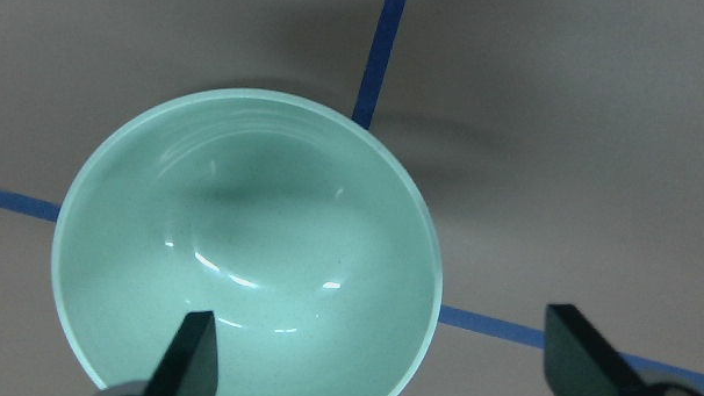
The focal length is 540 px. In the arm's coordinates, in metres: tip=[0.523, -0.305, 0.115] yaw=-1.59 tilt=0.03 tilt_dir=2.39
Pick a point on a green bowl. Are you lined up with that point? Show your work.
Green bowl: at (251, 206)
Where the gripper would land: (366, 222)
Error right in the image ≈ -0.055 m
Error up in the image ≈ 0.007 m
Image right, in the arm's axes = (cos(yaw), sin(yaw)) = (cos(-1.59), sin(-1.59)) = (-0.019, -1.000)
Image up, in the arm's axes = (-sin(yaw), cos(yaw)) = (1.000, -0.019)
Move = error right · image right + error up · image up = -0.055 · (-0.019, -1.000) + 0.007 · (1.000, -0.019) = (0.008, 0.055) m
Goal = tip + move = (0.523, -0.305) + (0.008, 0.055) = (0.531, -0.250) m
Length of the move = √(0.008² + 0.055²) = 0.056 m
Lined up (within 0.02 m)? 0.056 ≥ 0.02, so no
